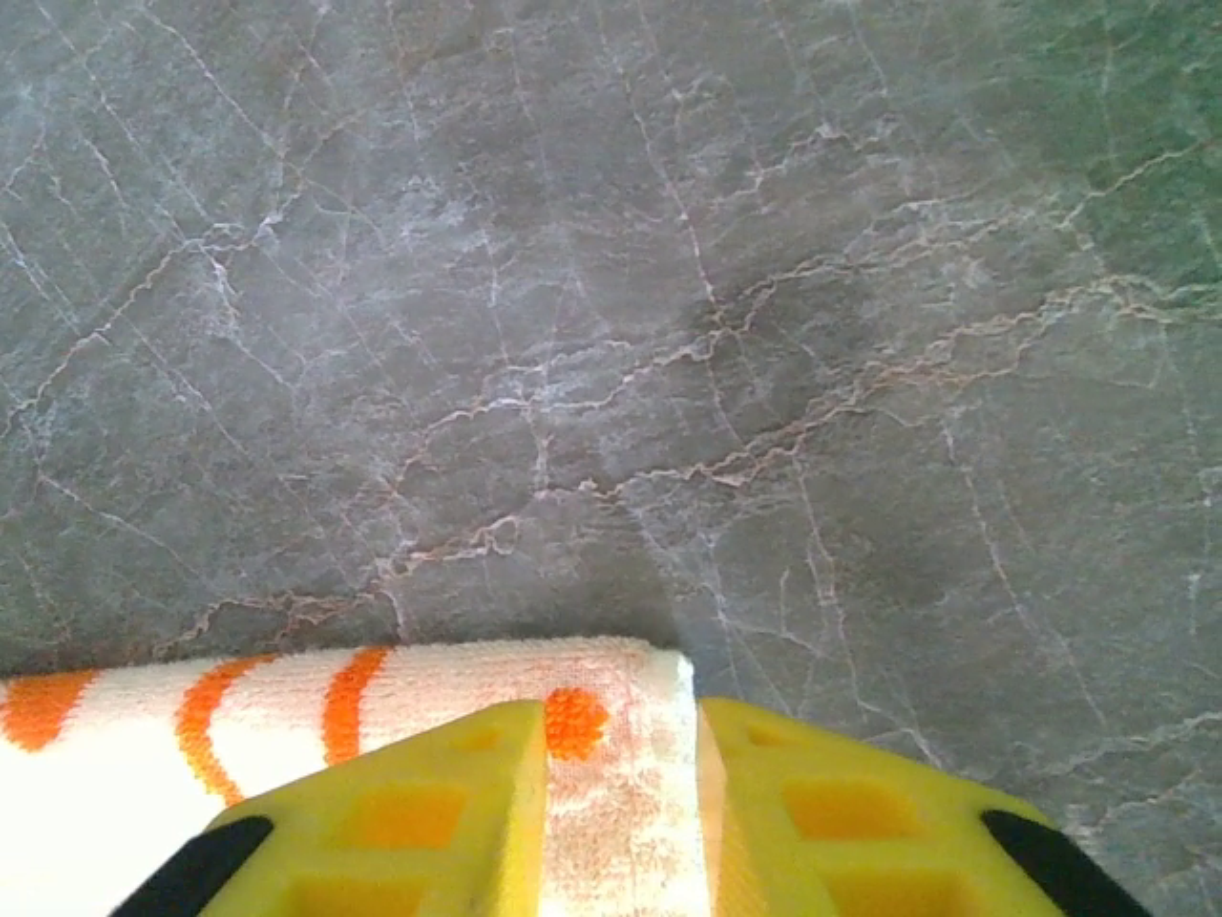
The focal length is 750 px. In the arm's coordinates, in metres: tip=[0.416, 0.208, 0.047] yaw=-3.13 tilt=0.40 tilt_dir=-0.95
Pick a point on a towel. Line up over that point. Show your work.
Towel: at (287, 736)
Spot straight below the gripper: (650, 671)
Error right in the image: about -0.057 m
Error up in the image: about -0.013 m
Image right, in the arm's axes = (cos(yaw), sin(yaw)) = (cos(-3.13), sin(-3.13)) = (-1.000, -0.012)
Image up, in the arm's axes = (-sin(yaw), cos(yaw)) = (0.012, -1.000)
Move = error right * image right + error up * image up = -0.057 * (-1.000, -0.012) + (-0.013) * (0.012, -1.000) = (0.057, 0.014) m
Target = tip + move = (0.416, 0.208) + (0.057, 0.014) = (0.473, 0.222) m
Length of the move = sqrt(0.057^2 + 0.014^2) = 0.059 m
Already lined up (within 0.02 m)? 0.059 >= 0.02, so no
